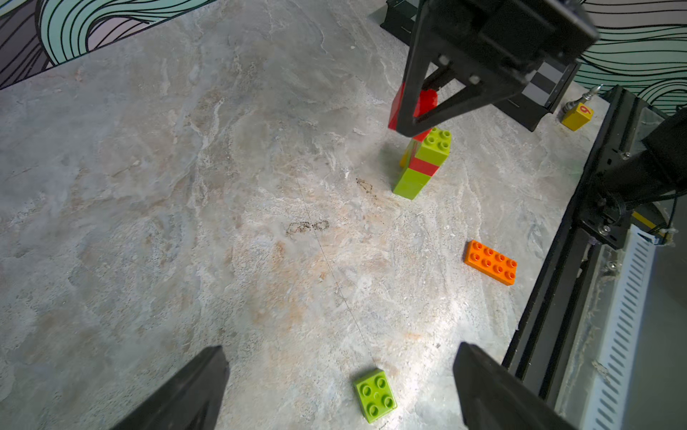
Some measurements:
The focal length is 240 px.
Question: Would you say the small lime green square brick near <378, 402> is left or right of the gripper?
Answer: Right.

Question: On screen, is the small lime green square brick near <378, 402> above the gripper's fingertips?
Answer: No.

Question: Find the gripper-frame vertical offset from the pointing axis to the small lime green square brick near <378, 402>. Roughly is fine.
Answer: Down: 18 cm.

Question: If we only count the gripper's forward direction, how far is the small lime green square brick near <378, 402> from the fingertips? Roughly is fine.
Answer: 8 cm.

